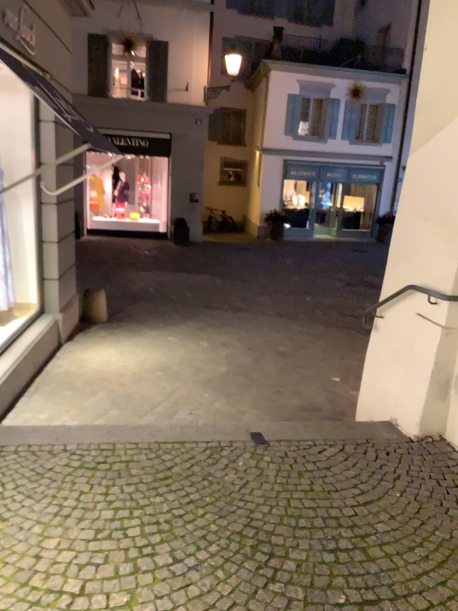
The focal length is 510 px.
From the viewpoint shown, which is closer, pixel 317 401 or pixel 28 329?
pixel 317 401

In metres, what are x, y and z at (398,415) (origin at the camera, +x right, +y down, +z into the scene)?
(1.08, 0.74, 3.22)

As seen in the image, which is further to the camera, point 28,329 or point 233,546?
point 28,329

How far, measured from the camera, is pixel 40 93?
322 centimetres

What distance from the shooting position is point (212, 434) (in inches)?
117

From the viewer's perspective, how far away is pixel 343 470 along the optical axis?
262cm

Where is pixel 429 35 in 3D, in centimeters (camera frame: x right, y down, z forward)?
(129, -168, 327)

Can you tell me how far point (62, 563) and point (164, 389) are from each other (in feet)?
9.06

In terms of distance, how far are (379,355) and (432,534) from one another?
66.6 inches

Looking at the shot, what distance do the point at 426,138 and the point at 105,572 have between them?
3009mm

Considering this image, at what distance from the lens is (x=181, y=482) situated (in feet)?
8.01

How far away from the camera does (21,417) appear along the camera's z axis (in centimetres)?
379

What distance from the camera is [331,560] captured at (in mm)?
1927

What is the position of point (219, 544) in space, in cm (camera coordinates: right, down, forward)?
(-3, 95, 198)

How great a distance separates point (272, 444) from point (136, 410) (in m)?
1.58

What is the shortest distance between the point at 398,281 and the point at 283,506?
174 centimetres

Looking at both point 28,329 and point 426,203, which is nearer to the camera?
point 426,203

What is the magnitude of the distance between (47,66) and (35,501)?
12.9ft

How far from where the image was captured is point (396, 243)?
3400 millimetres

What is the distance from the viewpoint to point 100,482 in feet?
7.86

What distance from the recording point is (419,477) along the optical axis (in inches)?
101

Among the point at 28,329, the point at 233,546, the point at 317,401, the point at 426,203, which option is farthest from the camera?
the point at 28,329

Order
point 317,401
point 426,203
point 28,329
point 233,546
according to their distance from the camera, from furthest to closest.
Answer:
point 28,329 > point 317,401 > point 426,203 > point 233,546
